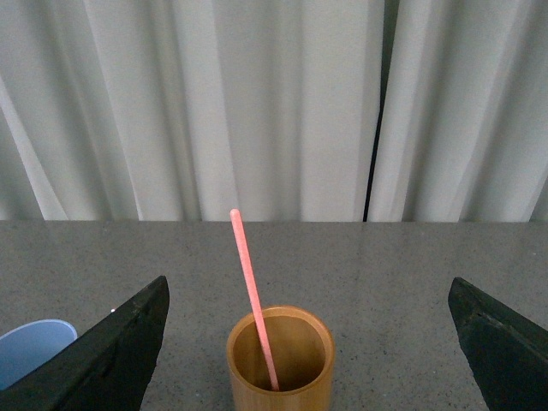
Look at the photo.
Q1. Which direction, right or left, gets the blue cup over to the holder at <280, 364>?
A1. Right

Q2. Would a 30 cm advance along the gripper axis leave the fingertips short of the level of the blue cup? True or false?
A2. False

